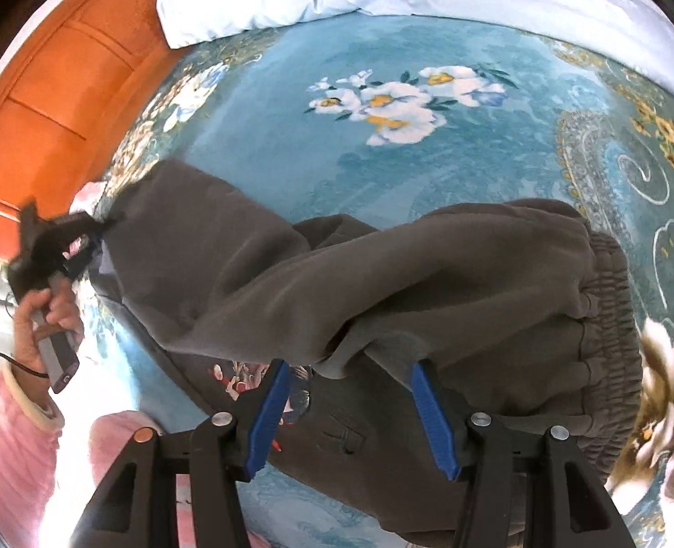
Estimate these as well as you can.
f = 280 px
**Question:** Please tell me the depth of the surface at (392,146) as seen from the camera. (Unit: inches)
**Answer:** Close to 9.5 inches.

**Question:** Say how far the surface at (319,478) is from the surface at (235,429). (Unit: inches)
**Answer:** I get 5.5 inches.

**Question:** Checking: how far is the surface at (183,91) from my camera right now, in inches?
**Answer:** Roughly 20.5 inches.

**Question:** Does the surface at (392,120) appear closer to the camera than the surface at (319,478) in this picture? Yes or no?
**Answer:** No

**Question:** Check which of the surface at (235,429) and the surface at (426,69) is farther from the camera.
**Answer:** The surface at (426,69), I'd say.

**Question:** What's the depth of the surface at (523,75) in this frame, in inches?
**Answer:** 7.8 inches from the camera.

